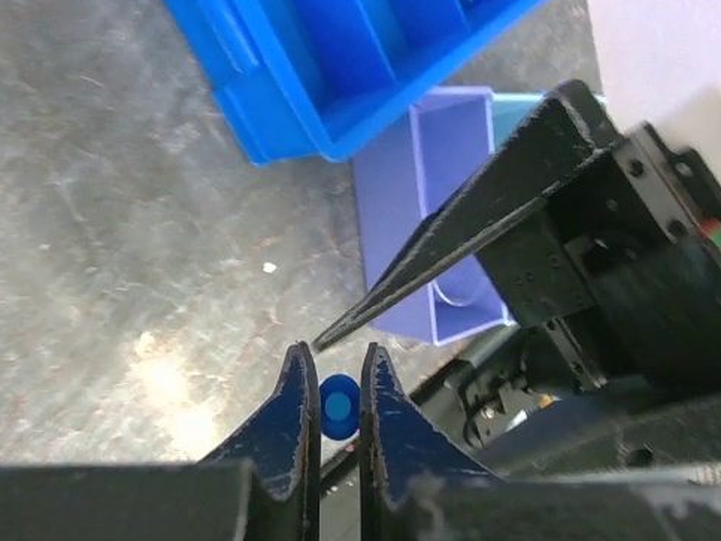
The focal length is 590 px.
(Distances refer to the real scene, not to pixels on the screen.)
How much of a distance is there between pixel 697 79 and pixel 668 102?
0.038 meters

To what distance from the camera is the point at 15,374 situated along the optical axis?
0.294 m

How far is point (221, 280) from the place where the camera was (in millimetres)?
366

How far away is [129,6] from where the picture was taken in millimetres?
323

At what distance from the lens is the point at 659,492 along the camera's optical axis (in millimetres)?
33

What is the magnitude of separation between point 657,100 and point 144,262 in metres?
0.602

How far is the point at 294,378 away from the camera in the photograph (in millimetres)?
116

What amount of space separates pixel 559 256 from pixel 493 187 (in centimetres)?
3.9

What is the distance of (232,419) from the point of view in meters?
0.375

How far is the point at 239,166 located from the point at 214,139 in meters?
0.023

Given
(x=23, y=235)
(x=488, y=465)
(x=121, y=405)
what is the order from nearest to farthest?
(x=488, y=465)
(x=23, y=235)
(x=121, y=405)

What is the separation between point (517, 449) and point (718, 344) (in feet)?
0.234

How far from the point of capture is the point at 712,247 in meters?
0.152

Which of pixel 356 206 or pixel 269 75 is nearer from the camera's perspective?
pixel 269 75

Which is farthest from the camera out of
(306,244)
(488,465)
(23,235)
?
(306,244)

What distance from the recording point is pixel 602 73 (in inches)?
27.20

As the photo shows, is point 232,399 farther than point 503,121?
No

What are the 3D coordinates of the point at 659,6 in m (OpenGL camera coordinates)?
(0.314, 0.277, -0.621)

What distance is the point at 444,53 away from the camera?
37.9cm

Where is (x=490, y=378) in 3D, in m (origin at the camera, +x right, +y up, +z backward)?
(0.116, -0.097, -0.525)

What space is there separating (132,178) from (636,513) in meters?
0.336

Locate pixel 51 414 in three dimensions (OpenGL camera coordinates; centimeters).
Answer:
(-16.5, -7.7, -30.6)

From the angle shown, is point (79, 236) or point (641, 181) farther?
point (79, 236)
